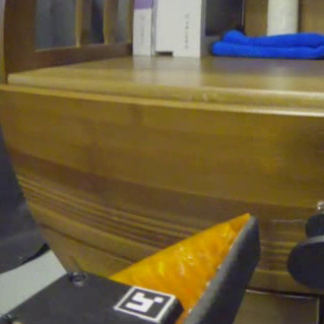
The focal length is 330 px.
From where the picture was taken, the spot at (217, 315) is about 10 cm away.
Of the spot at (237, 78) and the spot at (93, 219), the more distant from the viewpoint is the spot at (93, 219).
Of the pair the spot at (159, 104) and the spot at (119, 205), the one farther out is the spot at (119, 205).
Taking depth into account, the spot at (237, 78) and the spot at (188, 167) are 7 cm apart.
